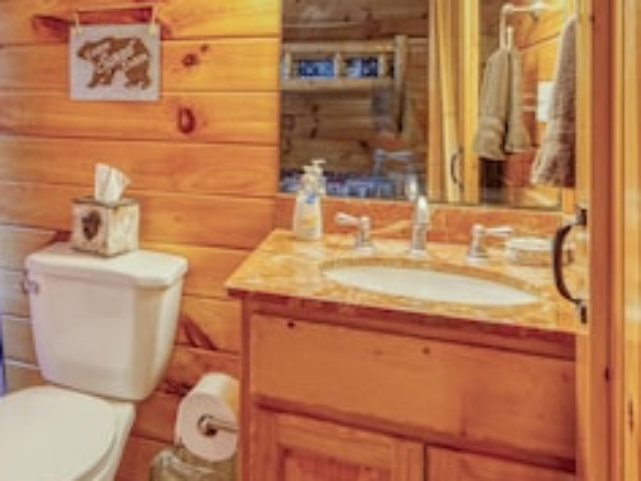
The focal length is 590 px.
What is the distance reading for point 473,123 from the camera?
158 cm

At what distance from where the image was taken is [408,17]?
5.12ft

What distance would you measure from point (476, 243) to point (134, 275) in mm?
774

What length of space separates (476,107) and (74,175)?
3.56 feet

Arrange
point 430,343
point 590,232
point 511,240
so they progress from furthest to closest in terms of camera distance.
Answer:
point 511,240, point 430,343, point 590,232

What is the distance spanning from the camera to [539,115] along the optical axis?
4.91 feet

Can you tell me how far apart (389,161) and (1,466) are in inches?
44.7

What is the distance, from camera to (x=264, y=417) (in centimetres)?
116

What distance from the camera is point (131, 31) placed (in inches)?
60.0

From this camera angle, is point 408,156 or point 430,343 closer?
point 430,343

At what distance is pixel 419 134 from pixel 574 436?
0.74 metres

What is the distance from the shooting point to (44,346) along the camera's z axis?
1480mm

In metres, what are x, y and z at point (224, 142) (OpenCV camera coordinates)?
(-0.27, -0.27, 1.59)

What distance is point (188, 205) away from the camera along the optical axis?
1.62m

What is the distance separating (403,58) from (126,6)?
755mm

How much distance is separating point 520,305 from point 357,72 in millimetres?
677

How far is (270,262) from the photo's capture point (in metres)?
1.30

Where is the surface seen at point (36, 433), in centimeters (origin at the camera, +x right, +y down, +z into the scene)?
(-64, 43, 127)

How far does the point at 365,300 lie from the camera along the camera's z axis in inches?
43.9

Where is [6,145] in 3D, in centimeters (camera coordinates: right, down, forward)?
(-99, -29, 164)

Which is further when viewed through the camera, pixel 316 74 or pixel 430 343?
pixel 316 74

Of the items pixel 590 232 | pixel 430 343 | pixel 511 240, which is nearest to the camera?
pixel 590 232
